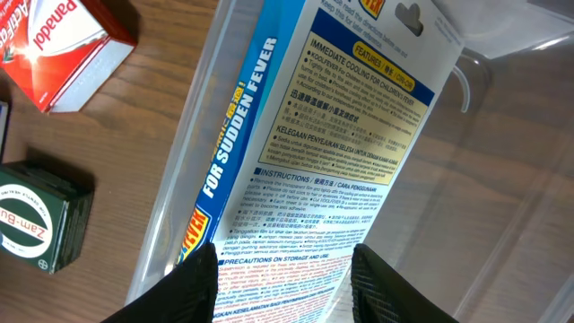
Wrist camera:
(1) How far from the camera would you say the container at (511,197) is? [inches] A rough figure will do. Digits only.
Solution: 7
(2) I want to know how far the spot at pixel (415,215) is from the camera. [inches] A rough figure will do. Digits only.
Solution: 7
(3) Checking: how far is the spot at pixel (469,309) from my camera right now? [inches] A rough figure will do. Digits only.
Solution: 8
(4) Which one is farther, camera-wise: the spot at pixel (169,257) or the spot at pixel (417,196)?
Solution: spot at pixel (169,257)
